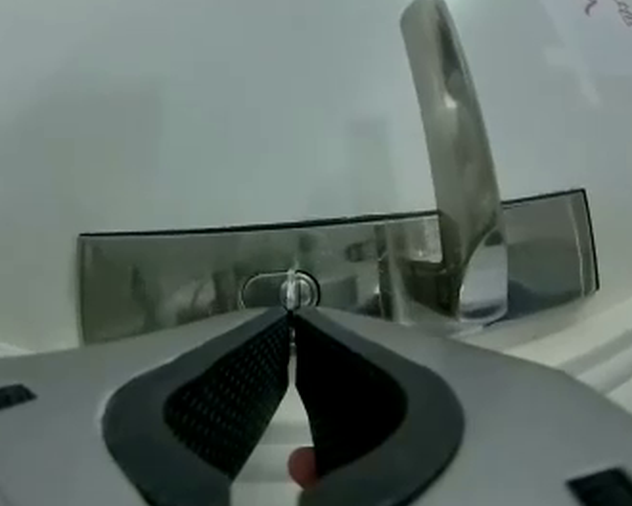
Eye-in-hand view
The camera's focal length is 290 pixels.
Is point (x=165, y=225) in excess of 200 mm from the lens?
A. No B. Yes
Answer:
A
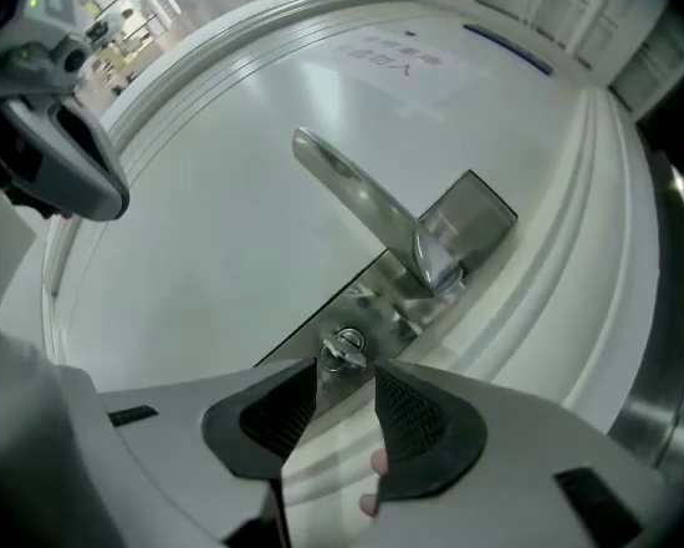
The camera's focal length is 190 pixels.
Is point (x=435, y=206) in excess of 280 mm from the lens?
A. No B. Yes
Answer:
A
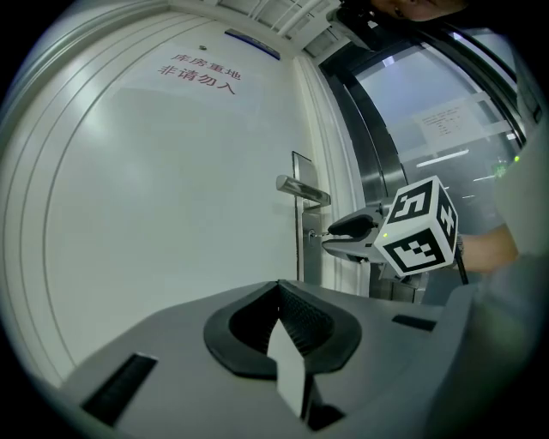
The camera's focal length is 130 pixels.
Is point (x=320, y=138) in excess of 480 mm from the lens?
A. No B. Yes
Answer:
A
